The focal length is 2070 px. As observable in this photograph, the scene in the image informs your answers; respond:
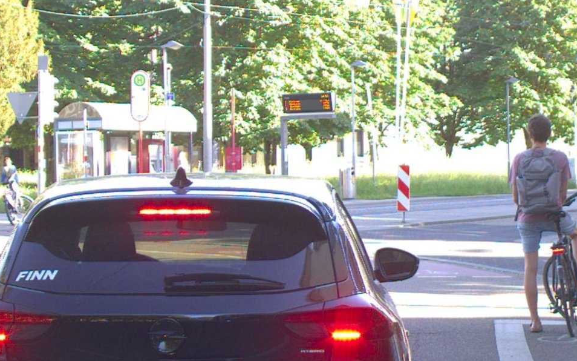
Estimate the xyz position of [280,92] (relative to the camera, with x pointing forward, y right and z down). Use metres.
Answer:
(76.37, -0.29, -3.20)

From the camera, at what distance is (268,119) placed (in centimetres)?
7629

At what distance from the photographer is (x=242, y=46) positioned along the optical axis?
75850 millimetres

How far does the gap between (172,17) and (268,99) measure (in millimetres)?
4670

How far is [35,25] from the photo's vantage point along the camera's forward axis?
6379cm

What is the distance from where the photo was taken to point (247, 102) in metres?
76.2

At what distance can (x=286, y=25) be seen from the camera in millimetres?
77449

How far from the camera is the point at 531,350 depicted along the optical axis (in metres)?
16.4

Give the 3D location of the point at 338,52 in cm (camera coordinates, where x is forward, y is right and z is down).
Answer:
(7785, 187, -478)

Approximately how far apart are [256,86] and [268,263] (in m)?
68.9

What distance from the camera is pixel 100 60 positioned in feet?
253

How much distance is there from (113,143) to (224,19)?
16.9 m

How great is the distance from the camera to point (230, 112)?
76.5 meters

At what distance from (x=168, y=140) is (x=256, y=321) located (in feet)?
186

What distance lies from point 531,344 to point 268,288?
10.2m

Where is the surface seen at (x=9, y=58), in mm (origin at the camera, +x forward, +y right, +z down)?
(63519, -8534, -3700)

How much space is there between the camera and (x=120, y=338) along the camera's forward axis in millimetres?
6952
